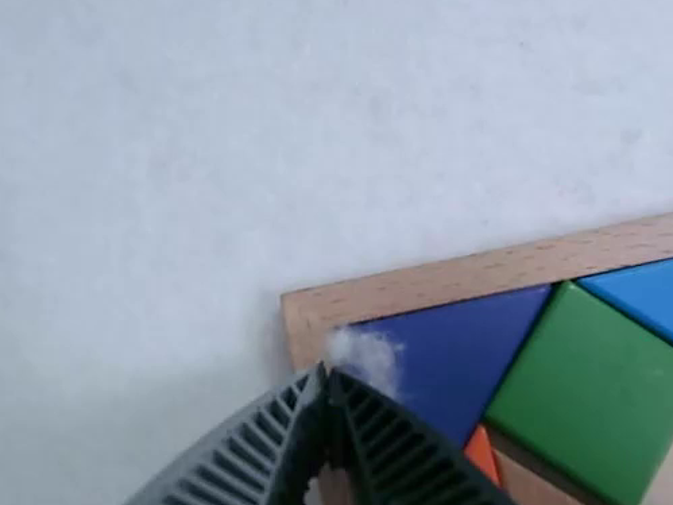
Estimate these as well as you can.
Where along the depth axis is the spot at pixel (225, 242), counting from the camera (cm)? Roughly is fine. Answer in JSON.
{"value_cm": 14}
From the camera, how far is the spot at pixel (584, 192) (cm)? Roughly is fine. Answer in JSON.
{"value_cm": 14}
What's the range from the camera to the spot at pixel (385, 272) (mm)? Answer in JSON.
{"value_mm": 128}
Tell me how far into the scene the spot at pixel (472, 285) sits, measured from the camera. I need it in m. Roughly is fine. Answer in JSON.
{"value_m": 0.13}
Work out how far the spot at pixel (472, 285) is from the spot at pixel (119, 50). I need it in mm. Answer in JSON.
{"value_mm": 102}
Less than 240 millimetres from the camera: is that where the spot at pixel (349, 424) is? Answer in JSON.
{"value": true}
